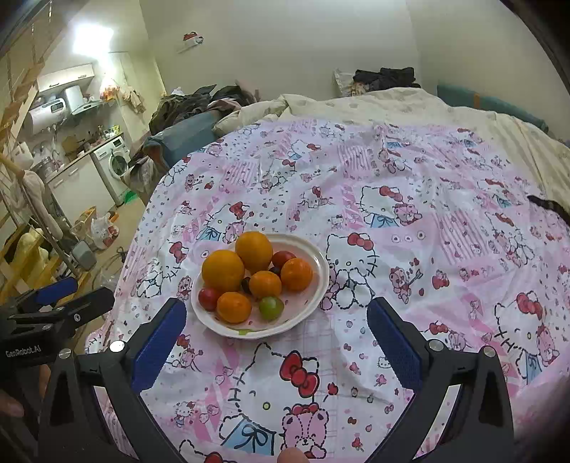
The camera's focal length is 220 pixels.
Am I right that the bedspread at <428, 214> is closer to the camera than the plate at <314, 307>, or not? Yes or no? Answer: no
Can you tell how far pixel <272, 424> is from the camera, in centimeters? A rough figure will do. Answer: 15
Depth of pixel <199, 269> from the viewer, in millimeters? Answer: 345
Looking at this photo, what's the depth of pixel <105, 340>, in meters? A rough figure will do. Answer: 0.25
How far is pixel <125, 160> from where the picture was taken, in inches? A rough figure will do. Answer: 87
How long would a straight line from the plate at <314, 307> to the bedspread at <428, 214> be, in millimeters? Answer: 255
